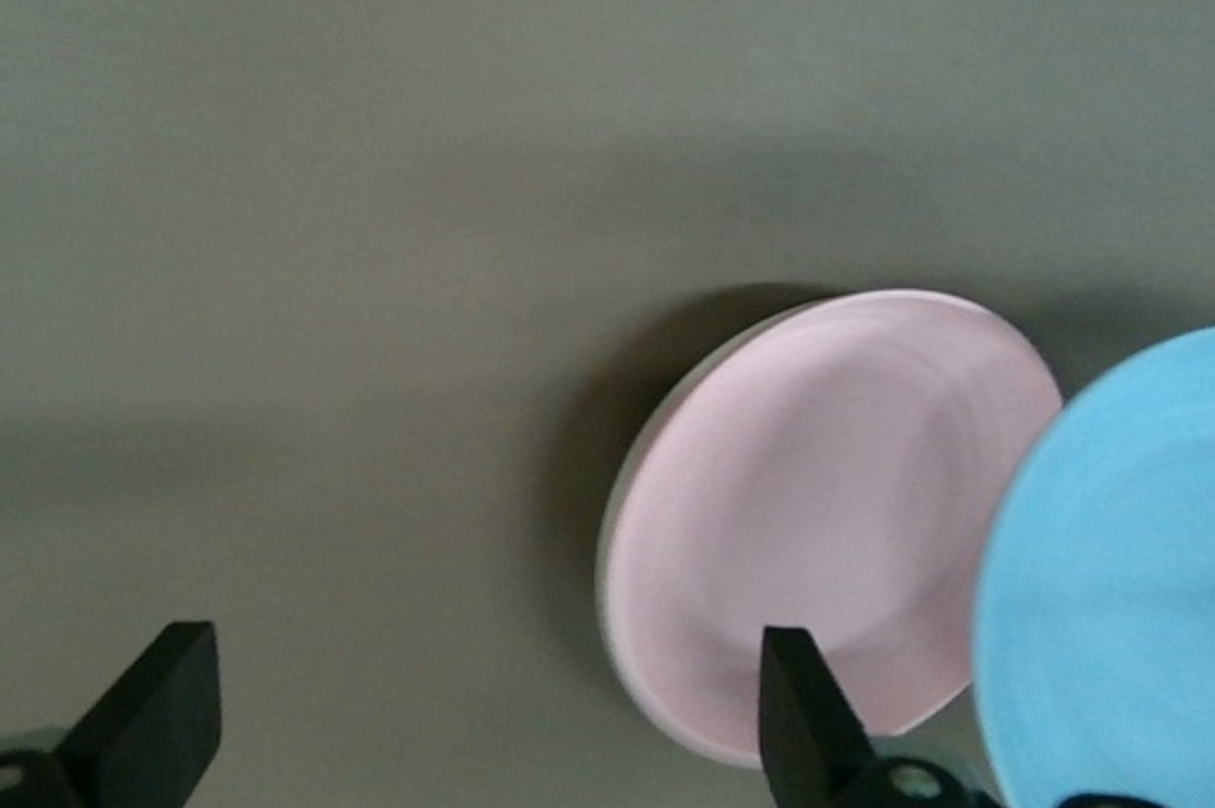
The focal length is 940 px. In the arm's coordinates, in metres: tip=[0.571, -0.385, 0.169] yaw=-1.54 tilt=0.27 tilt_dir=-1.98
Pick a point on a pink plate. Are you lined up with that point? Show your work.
Pink plate: at (814, 486)
Where the gripper would land: (395, 412)
Error right in the image ≈ 0.157 m
Error up in the image ≈ -0.040 m
Image right, in the arm's axes = (cos(yaw), sin(yaw)) = (cos(-1.54), sin(-1.54)) = (0.031, -1.000)
Image up, in the arm's axes = (-sin(yaw), cos(yaw)) = (1.000, 0.031)
Move = error right × image right + error up × image up = 0.157 × (0.031, -1.000) + (-0.040) × (1.000, 0.031) = (-0.035, -0.158) m
New position = tip + move = (0.571, -0.385) + (-0.035, -0.158) = (0.536, -0.543) m
Length of the move = √((-0.035)² + (-0.158)²) = 0.162 m
Lined up (within 0.02 m)? 0.162 ≥ 0.02, so no
